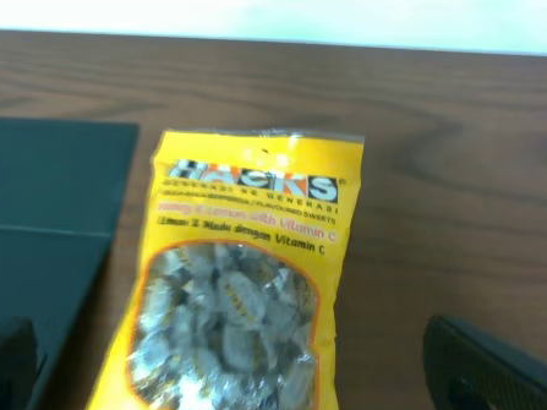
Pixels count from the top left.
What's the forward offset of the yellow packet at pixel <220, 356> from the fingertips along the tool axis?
5.5 centimeters.
